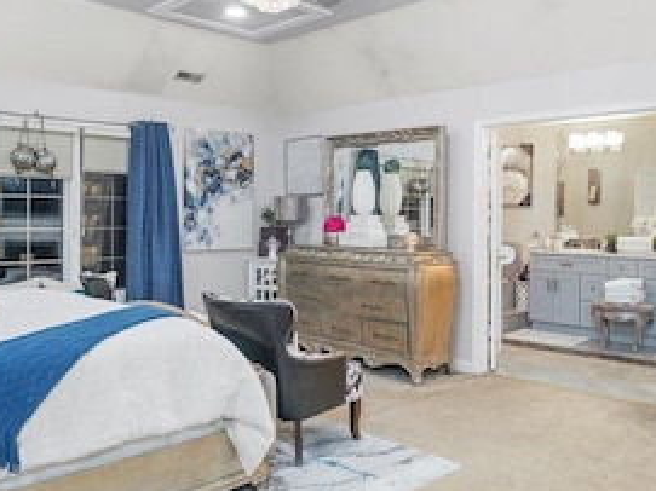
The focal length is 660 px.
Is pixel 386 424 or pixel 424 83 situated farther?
pixel 424 83

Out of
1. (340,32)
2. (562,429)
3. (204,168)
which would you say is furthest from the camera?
(204,168)

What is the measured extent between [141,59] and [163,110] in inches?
27.3

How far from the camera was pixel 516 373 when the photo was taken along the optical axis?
548 cm

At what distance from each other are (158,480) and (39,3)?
369 cm

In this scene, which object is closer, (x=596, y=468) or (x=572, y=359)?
(x=596, y=468)

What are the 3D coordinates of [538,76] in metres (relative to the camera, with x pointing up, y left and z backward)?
(1.33, -1.66, -4.96)

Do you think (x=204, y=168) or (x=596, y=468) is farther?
(x=204, y=168)

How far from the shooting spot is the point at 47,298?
4.01m

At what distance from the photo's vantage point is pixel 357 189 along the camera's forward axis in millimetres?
6285

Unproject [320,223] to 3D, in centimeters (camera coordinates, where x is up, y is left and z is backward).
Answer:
(24, 4, -685)

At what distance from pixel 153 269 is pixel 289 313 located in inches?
128

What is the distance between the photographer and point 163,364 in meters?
2.90

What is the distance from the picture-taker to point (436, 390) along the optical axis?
505 cm

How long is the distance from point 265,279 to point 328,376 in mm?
3480

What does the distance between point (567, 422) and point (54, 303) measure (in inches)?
124

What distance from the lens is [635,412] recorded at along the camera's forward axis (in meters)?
4.33

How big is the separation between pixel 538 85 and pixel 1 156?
4.37m

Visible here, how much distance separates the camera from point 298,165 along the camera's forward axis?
7.04 meters

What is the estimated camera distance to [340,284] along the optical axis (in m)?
5.87

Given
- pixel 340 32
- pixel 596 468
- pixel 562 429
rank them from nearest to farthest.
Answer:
pixel 596 468, pixel 562 429, pixel 340 32

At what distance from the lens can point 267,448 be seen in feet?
10.4

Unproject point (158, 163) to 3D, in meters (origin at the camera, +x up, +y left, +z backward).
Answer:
(0.79, 1.55, -6.35)
